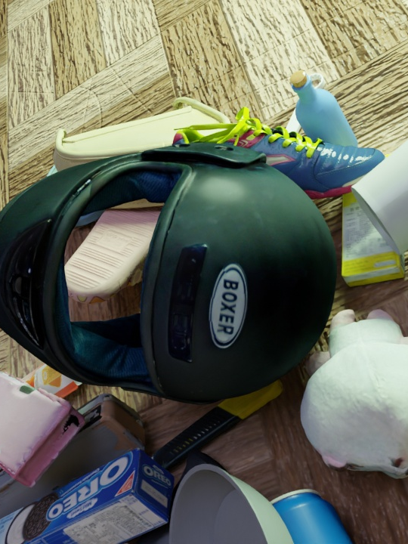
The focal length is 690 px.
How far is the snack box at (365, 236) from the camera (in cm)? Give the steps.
Opposite edges: (351, 190), (367, 284)
True span across the line of sight ≈ 10.2 cm
Span in pixels = √((367 - 351)² + (284 - 190)²) = 95 px
Depth = focal length · true span / span in pixels = 690 · 10.2 / 95 = 74.1 cm
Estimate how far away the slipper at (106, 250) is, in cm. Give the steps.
Opposite edges: (145, 208), (76, 301)
True span across the line of sight ≈ 14.7 cm
Span in pixels = √((145 - 76)² + (301 - 208)²) = 116 px
Depth = focal length · true span / span in pixels = 690 · 14.7 / 116 = 87.4 cm
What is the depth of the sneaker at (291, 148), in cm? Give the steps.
Opposite edges: (182, 128), (354, 182)
True span across the line of sight ≈ 19.7 cm
Span in pixels = √((354 - 182)² + (182 - 128)²) = 180 px
Depth = focal length · true span / span in pixels = 690 · 19.7 / 180 = 75.5 cm
